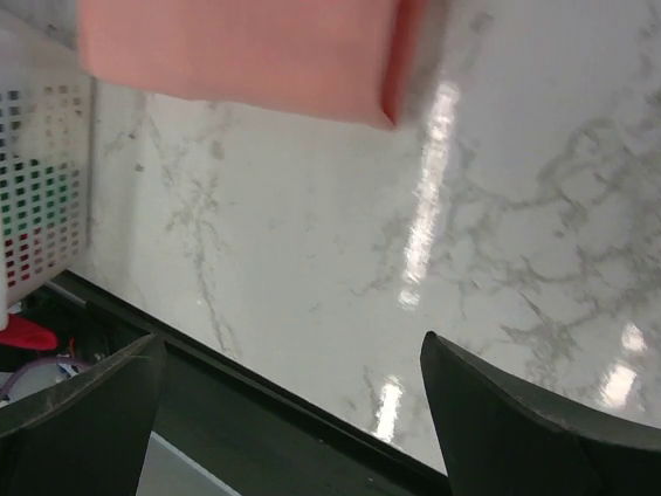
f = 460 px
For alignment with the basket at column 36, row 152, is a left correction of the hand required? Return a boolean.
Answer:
True
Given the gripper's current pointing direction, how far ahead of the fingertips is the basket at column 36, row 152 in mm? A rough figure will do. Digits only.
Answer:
217
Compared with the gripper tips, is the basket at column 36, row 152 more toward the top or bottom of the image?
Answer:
Top
